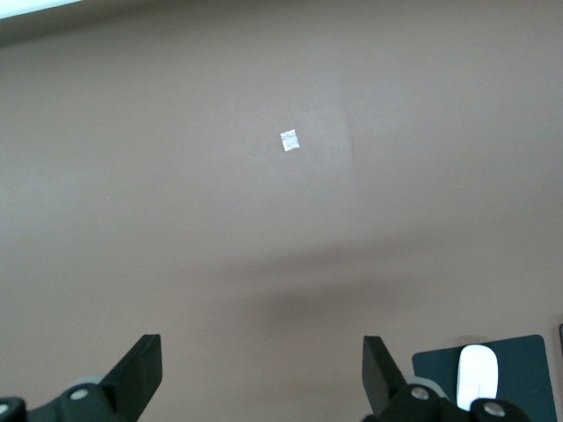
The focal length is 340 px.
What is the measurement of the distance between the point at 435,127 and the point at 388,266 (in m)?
0.228

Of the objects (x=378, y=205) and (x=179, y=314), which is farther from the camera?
(x=179, y=314)

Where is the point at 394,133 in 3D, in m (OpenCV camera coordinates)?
(0.170, -0.126, 0.525)

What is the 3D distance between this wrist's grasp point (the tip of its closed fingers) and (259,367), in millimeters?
464

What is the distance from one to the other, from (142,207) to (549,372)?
0.707 m

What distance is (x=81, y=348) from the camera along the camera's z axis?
609mm

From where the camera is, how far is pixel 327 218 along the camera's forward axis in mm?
547

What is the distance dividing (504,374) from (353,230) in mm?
333

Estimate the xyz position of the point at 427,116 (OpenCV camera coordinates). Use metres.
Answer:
(0.219, -0.150, 0.518)

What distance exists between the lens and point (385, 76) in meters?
0.517

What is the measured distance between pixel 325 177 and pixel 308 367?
322mm

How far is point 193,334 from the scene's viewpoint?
0.587 meters

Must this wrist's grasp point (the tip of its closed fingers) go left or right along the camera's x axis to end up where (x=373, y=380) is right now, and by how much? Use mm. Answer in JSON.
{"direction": "right", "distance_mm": 45}

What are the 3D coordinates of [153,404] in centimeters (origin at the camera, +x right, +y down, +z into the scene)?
(-23.5, 34.2, 60.8)

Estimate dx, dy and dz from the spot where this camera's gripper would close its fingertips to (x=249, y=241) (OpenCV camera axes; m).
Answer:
(-0.047, -0.019, 0.398)

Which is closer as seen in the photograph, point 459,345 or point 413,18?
point 413,18

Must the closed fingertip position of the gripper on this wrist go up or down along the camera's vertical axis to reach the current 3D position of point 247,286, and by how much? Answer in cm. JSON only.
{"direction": "down", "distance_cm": 5.7}

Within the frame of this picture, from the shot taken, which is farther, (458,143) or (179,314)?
(179,314)

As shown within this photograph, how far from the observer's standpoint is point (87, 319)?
602 millimetres

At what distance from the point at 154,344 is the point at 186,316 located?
0.471m

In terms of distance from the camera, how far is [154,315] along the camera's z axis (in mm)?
590

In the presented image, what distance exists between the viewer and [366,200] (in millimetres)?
539

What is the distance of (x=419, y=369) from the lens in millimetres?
553

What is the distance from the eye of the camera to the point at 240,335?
0.580 meters

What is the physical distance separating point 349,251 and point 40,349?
584mm
